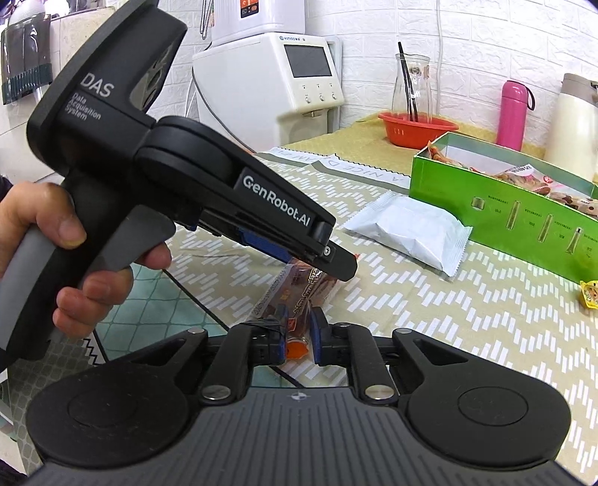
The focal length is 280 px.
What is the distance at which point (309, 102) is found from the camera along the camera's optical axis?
638 millimetres

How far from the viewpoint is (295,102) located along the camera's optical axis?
2.000ft

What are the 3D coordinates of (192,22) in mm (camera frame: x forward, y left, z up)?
(729, 401, 818)

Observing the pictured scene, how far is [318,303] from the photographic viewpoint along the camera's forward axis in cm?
15.8

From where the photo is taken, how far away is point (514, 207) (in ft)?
0.651

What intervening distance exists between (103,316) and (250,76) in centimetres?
71.0

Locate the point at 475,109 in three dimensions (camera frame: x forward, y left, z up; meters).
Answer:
(0.521, -0.429, 0.326)

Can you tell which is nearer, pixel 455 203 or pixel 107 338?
pixel 107 338

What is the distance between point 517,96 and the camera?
1.260 feet

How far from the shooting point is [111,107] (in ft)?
0.254

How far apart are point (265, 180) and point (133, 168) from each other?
0.051 m

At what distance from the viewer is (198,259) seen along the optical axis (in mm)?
239

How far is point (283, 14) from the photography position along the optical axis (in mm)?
546

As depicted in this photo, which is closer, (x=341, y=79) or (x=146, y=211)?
(x=146, y=211)

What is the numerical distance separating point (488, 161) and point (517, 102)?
0.750 feet

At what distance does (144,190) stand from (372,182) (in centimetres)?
31.9

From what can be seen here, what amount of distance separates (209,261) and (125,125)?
0.168 m

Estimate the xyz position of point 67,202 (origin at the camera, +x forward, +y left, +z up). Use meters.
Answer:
(0.090, 0.104, 0.018)

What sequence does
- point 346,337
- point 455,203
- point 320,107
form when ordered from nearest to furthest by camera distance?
point 346,337 < point 455,203 < point 320,107

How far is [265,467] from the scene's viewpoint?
35mm

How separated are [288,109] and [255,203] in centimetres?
60.9

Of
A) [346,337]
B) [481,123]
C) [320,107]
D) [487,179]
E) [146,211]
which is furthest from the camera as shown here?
[320,107]
